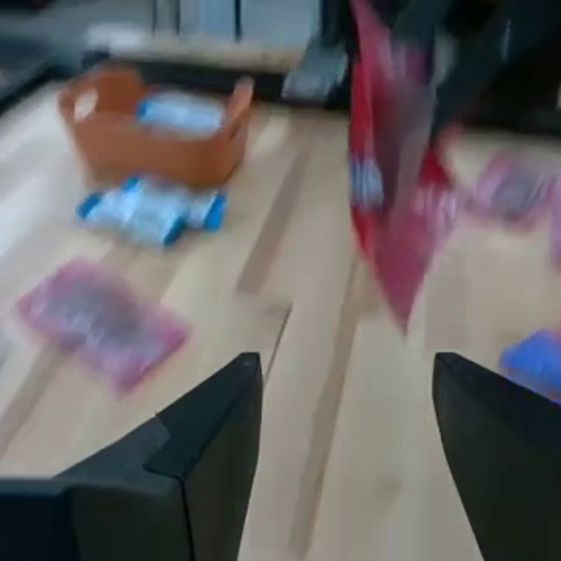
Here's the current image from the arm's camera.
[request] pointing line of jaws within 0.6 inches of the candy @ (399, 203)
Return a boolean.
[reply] false
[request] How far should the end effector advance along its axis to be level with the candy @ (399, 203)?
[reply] The forward distance from the fingertips along the tool axis to the candy @ (399, 203) is 0.3 inches.
